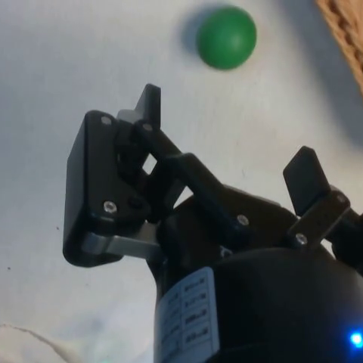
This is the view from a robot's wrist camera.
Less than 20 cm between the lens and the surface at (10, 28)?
Nope

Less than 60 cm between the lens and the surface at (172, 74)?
Yep

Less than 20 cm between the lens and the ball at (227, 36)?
Nope

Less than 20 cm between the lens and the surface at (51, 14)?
Nope

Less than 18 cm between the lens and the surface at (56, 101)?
Nope

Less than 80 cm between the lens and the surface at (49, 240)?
Yep

